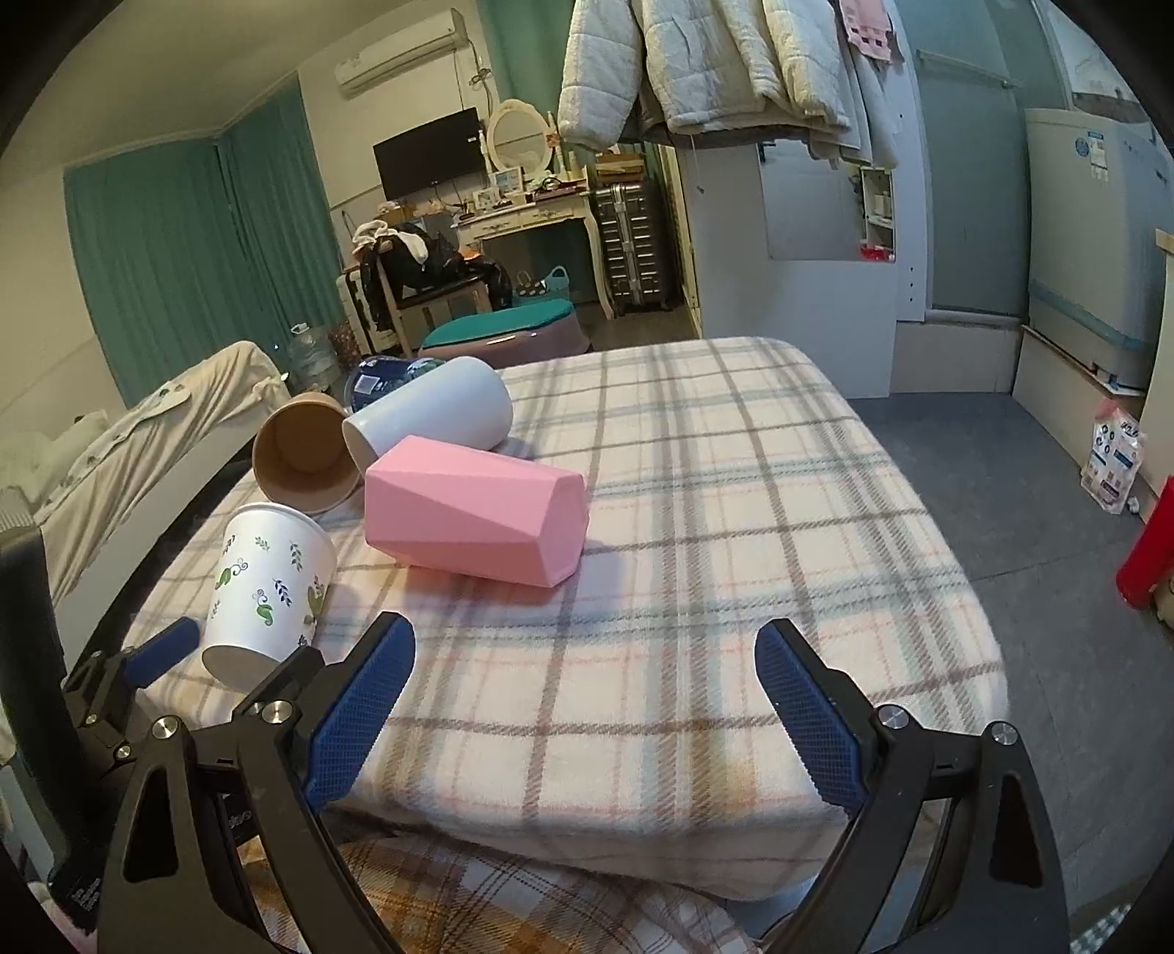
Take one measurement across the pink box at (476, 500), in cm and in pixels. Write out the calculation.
True size ≈ 5.5 cm
Endpoints: (461, 572), (487, 452)
Size in the image = √((487 − 461)² + (572 − 452)²) = 123 px
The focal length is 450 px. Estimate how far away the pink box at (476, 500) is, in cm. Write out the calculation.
Depth = focal length × true size ÷ size in the image = 450 × 5.5 ÷ 123 = 20.1 cm
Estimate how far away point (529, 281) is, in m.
2.009
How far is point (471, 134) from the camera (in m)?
2.015
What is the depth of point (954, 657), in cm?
12.3
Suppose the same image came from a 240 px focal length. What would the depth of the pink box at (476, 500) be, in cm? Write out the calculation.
Depth = focal length × true size ÷ size in the image = 240 × 5.5 ÷ 123 = 10.7 cm
